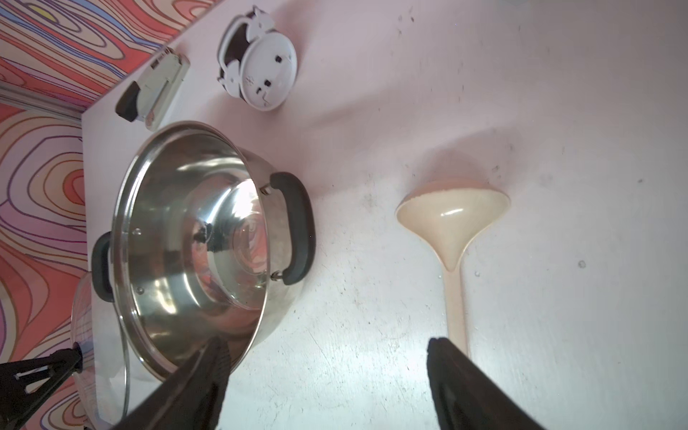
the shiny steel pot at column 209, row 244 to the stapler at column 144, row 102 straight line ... 0.28 m
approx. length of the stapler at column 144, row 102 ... 0.14 m
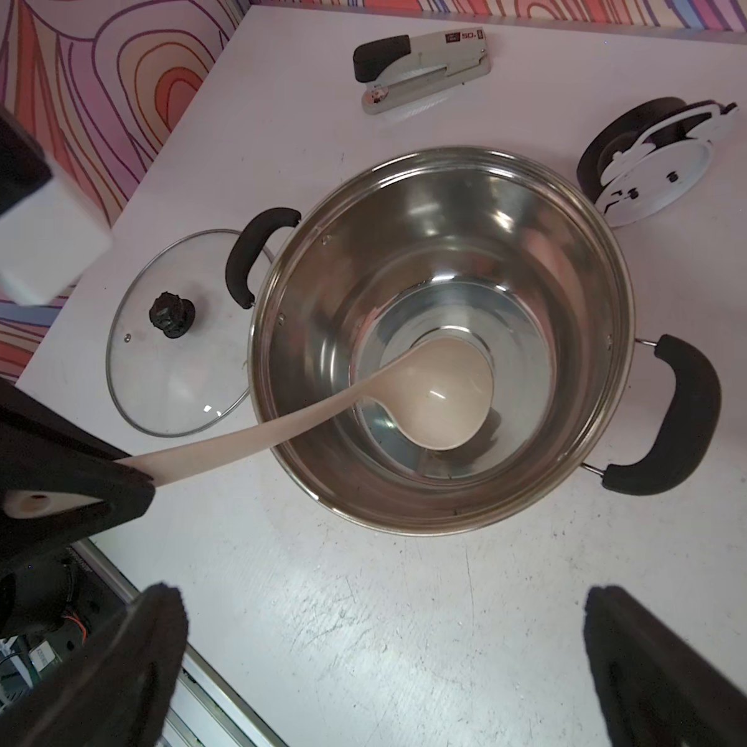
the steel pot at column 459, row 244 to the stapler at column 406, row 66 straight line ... 0.24 m
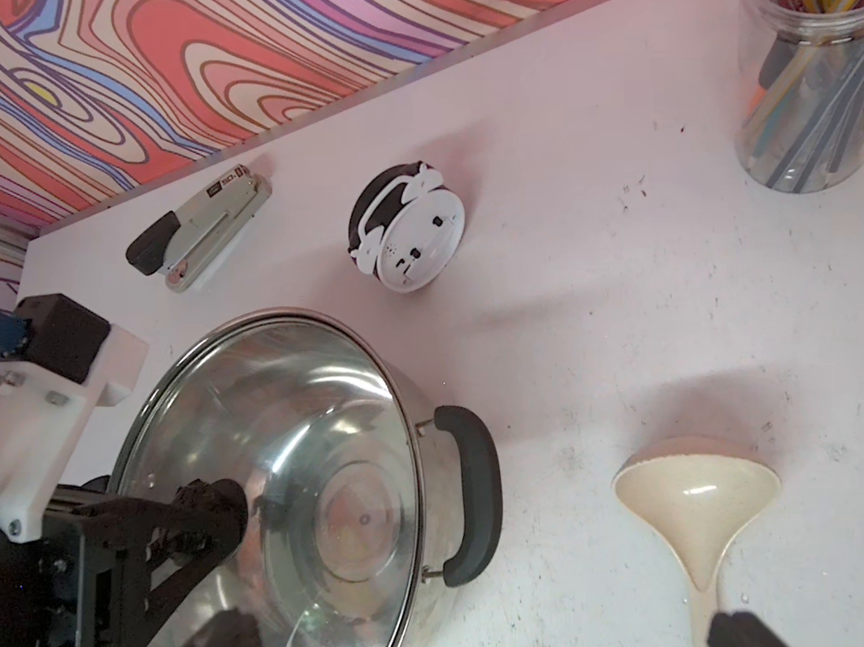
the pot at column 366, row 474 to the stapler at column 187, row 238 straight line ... 0.31 m
